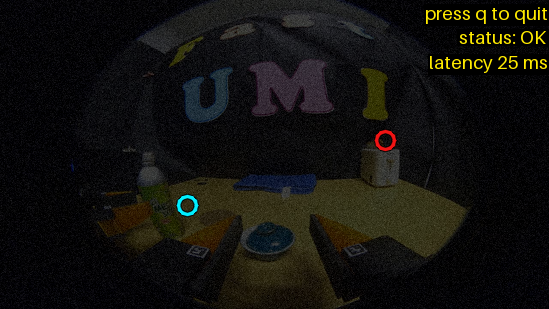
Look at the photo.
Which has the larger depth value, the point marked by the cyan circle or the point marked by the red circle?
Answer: the point marked by the red circle
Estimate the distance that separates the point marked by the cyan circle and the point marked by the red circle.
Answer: approximately 94.4 cm
